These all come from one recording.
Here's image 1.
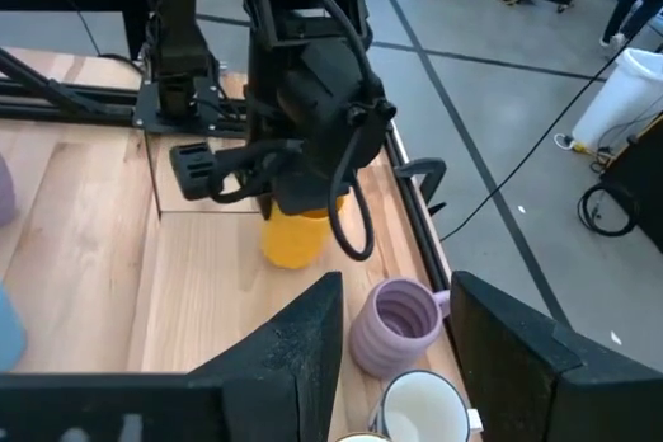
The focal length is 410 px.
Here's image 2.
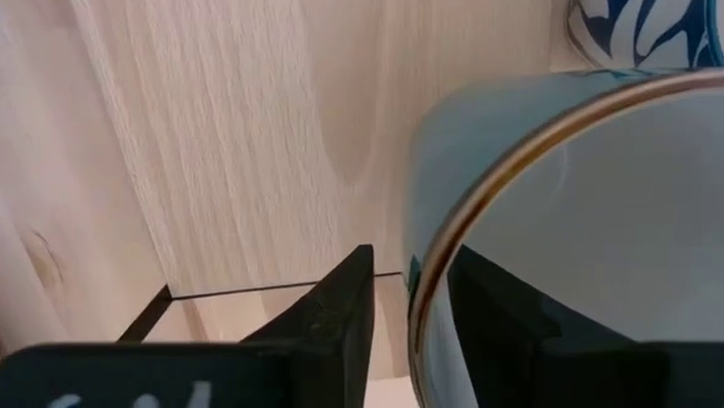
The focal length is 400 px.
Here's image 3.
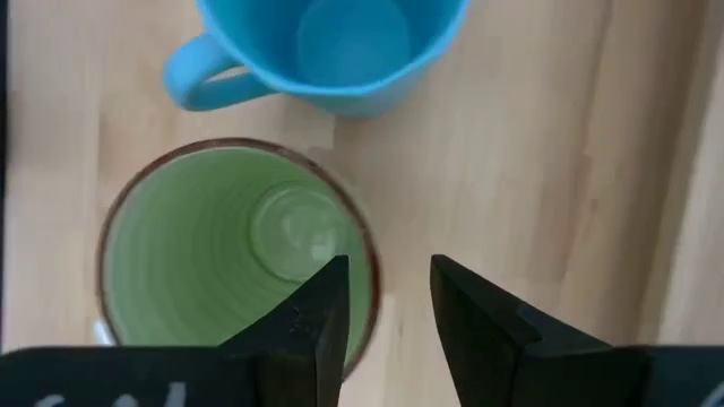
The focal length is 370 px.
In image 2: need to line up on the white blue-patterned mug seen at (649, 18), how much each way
right: 0.083 metres and up: 0.064 metres
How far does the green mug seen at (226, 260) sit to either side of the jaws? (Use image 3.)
left: 0.075 metres
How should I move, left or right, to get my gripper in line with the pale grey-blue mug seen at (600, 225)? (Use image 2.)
right
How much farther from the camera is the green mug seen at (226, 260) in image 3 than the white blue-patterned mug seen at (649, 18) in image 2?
0.046 metres
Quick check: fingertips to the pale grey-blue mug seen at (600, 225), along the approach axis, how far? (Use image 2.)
~0.021 metres
